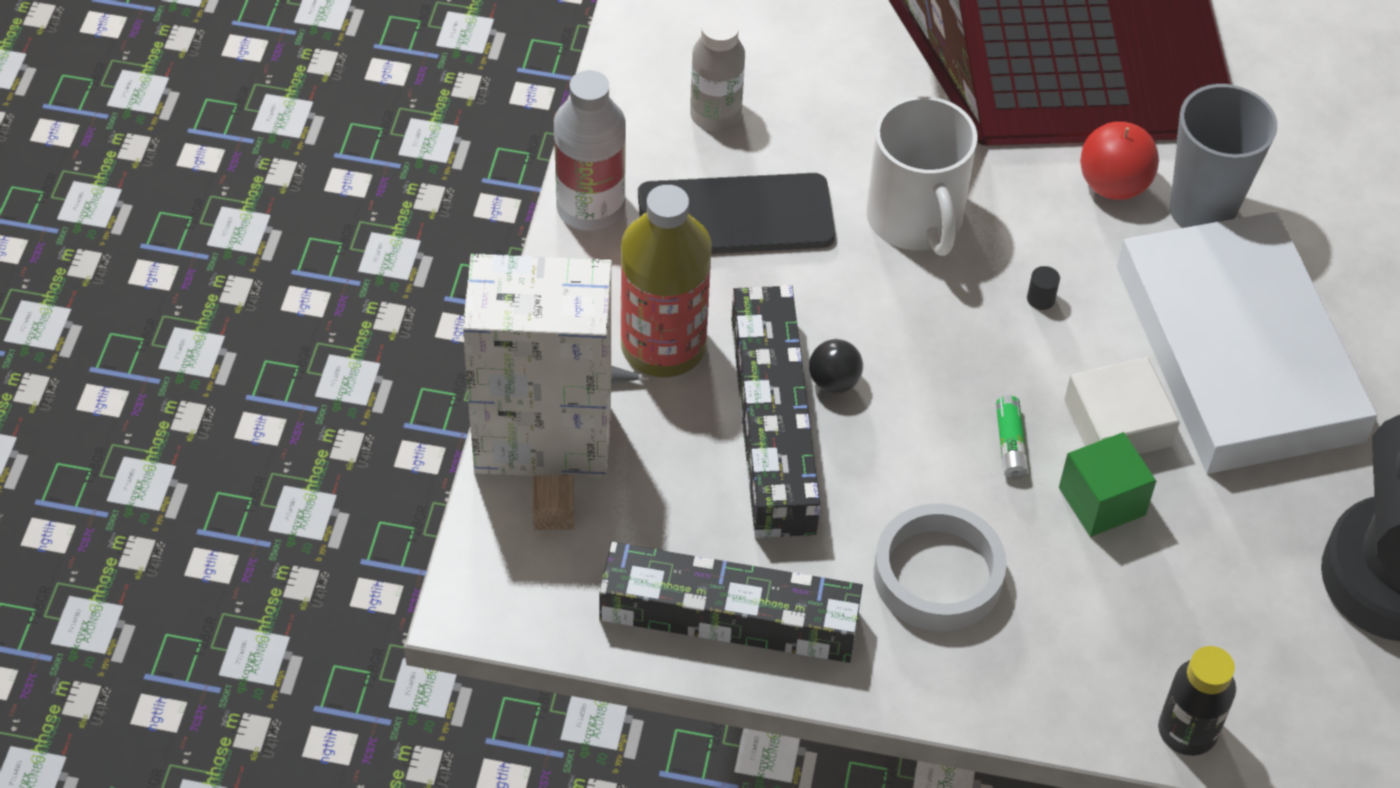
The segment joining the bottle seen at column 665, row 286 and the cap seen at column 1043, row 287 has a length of 1.0ft.
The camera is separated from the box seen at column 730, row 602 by 6.0ft.
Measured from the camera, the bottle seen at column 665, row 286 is 6.2ft away.
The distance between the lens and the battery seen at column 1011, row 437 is 6.4ft.
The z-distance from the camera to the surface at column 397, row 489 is 9.7ft.
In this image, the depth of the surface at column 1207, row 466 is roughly 6.4ft.
